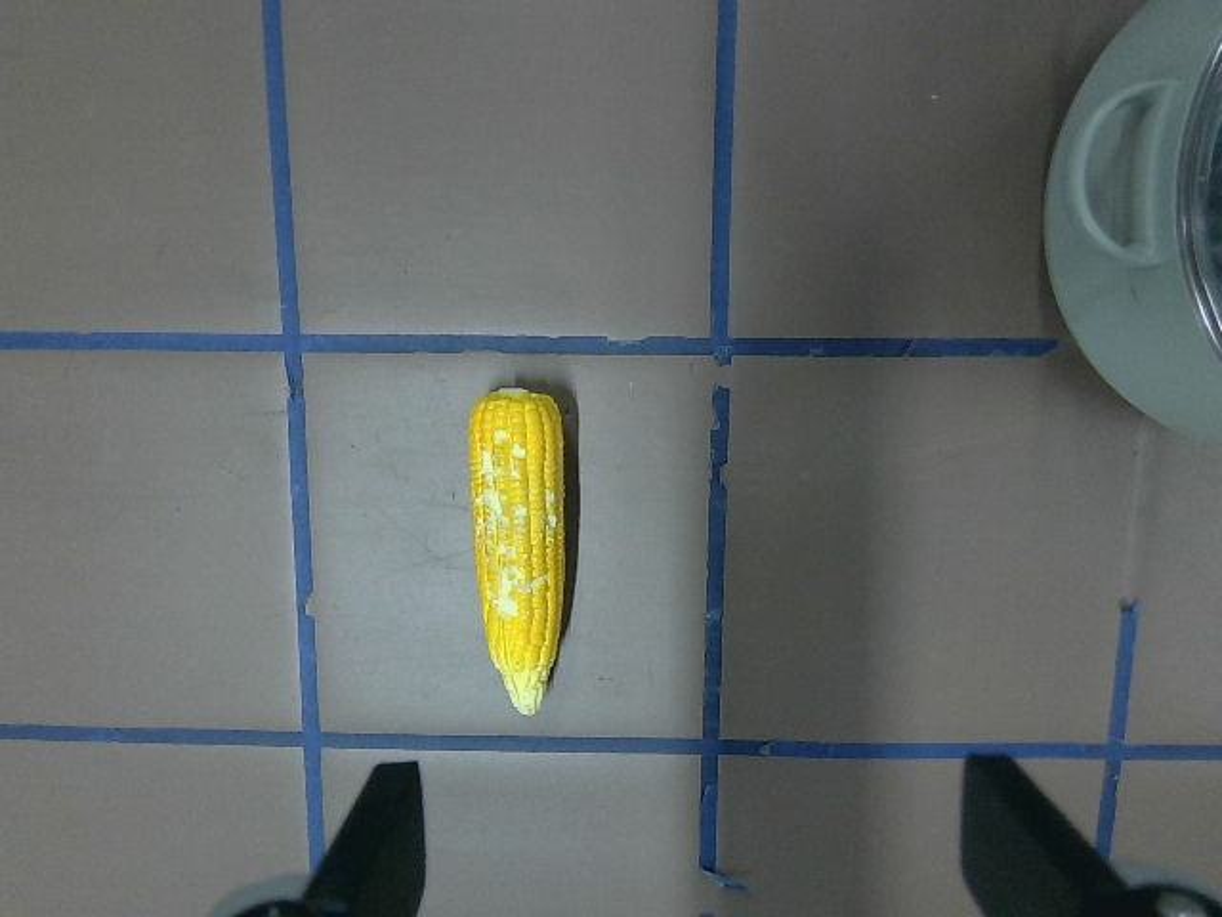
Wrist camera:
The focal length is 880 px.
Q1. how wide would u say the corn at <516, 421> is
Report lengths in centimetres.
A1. 4.8 cm

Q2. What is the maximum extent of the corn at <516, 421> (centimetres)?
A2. 18.7 cm

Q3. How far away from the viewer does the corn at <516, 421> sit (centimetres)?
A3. 46.6 cm

